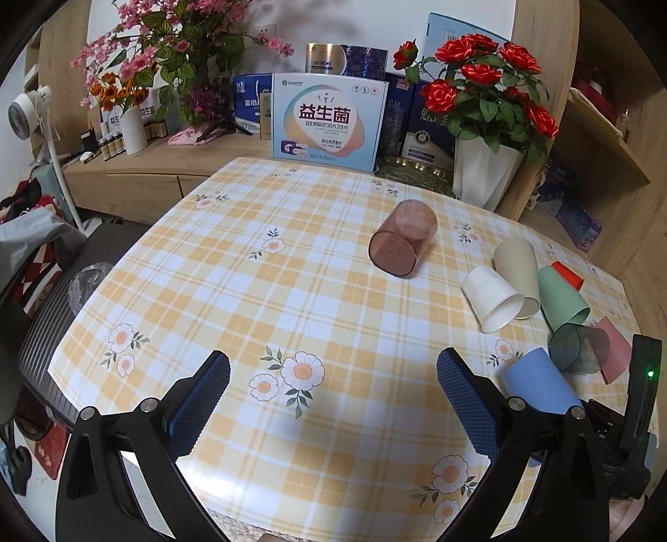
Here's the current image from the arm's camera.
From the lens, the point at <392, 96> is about 59 cm away.
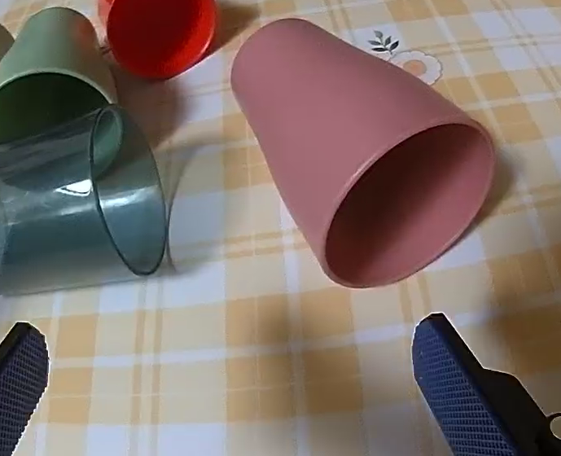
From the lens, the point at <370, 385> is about 17 cm away.
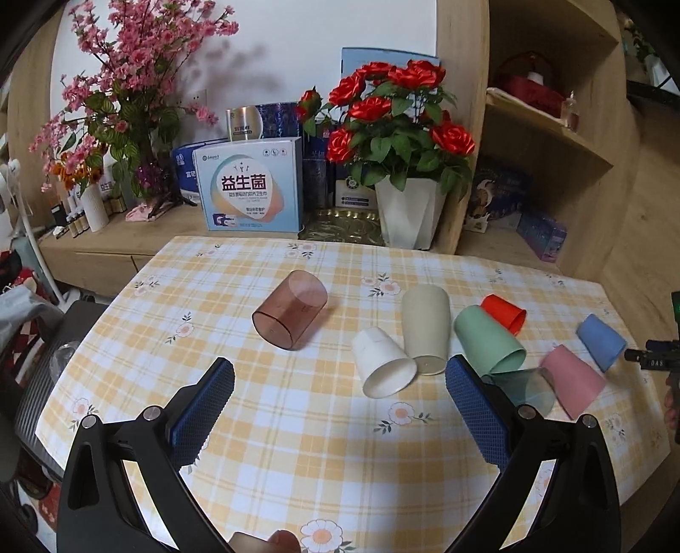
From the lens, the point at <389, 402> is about 28 cm away.
